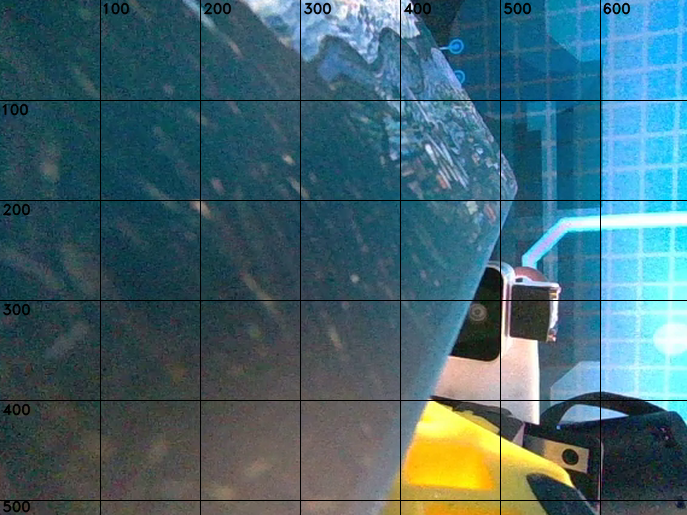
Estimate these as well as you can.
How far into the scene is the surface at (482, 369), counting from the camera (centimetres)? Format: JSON {"answer_cm": 19.9}
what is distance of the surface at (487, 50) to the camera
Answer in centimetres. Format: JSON {"answer_cm": 56.2}
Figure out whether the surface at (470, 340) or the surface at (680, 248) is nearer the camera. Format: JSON {"answer": "surface at (470, 340)"}
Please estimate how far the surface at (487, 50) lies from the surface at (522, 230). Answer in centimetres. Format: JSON {"answer_cm": 22.7}
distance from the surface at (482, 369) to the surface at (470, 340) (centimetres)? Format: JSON {"answer_cm": 1.3}
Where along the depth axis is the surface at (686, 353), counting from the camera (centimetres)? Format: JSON {"answer_cm": 57.8}
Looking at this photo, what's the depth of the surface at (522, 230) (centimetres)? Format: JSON {"answer_cm": 59.7}
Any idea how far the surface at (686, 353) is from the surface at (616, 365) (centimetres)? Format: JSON {"answer_cm": 8.2}
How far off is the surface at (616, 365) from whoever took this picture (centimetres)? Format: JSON {"answer_cm": 60.4}
